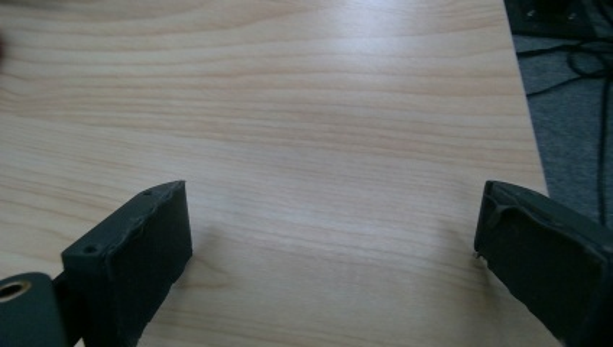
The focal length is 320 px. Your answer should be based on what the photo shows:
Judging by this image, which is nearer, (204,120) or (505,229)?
(505,229)

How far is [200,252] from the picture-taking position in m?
0.100

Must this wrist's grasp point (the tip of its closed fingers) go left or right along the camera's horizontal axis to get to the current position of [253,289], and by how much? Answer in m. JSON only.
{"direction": "left", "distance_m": 0.025}

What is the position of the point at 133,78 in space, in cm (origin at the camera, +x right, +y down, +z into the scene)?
(-7.4, -4.1, 13.5)

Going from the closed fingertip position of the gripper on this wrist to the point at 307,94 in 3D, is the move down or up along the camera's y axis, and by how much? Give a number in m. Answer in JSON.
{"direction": "up", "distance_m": 0.039}

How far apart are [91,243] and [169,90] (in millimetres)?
91

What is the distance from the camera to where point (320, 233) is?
103 mm

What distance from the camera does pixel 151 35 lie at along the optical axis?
0.485 feet

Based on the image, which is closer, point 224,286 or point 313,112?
point 224,286

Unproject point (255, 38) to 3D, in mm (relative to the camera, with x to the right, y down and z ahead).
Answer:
(-24, -63, 146)

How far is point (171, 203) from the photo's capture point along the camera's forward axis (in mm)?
76

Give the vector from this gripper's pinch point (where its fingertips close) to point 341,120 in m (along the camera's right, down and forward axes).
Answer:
(0.005, -0.027, 0.011)

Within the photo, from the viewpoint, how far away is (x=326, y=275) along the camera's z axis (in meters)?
0.096

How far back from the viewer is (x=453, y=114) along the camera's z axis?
12.5 centimetres

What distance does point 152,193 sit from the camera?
0.248 ft

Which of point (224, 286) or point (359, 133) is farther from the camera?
point (359, 133)

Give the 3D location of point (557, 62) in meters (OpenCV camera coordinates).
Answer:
(0.899, -0.395, 1.115)

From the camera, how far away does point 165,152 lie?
4.61 inches

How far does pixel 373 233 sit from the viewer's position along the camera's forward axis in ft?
0.336

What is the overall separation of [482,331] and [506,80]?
0.102 m

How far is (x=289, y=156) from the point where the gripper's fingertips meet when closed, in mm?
20

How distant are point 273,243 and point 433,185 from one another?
5.9 centimetres

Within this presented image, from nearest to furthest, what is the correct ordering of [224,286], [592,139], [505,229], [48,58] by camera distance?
[505,229] < [224,286] < [48,58] < [592,139]

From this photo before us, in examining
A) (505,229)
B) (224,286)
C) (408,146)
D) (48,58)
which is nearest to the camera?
(505,229)

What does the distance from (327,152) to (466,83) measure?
0.069 m

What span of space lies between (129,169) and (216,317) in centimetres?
6.2

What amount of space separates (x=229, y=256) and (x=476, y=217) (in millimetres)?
82
